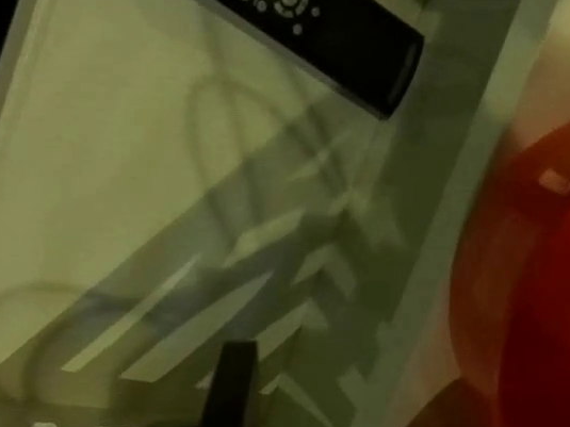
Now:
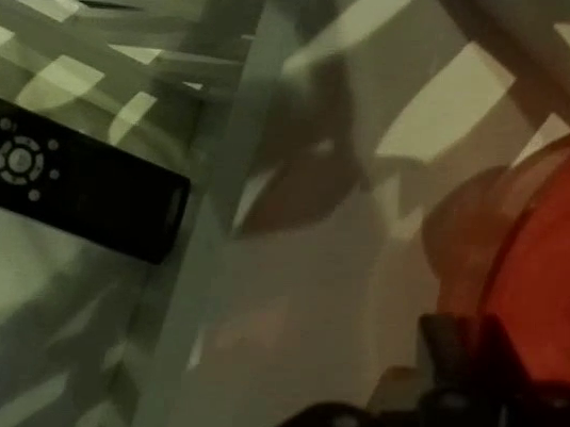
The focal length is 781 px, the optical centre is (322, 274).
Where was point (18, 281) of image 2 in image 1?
[271, 116]
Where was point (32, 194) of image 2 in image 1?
[296, 28]
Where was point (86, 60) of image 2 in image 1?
out of view
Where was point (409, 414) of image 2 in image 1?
on the gripper
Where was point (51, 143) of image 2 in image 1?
out of view
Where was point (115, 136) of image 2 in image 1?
out of view
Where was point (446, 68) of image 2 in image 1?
out of view
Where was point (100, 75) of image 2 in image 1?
out of view
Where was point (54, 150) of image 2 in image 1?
out of view
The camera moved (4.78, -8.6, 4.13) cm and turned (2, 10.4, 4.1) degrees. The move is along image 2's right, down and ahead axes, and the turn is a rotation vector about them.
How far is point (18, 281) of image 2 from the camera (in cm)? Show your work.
Same point in image 1: (271, 116)
Lens distortion: small
Corrected for the turn = (271, 116) rotated by (-2, -10.4, -4.1) degrees = (116, 149)
Shift in y = 149 − 281 = -132 px
Pixels from centre = 149 − 274 = -125 px
Depth = (focal length × move down − pixels from centre × move ahead) / shift = (781 × (-8.6) − (-125) × 4.13) / (-132) = (-6716.6 − (-516.25)) / (-132) = -6200.35 / (-132) = 47.0 cm
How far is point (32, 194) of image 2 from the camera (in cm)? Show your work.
Same point in image 1: (296, 28)
Lens distortion: small
Corrected for the turn = (296, 28) rotated by (-2, -10.4, -4.1) degrees = (136, 60)
Shift in y = 60 − 194 = -134 px
Pixels from centre = 60 − 274 = -214 px
Depth = (focal length × move down − pixels from centre × move ahead) / shift = (781 × (-8.6) − (-214) × 4.13) / (-134) = (-6716.6 − (-883.82)) / (-134) = -5832.78 / (-134) = 43.5 cm
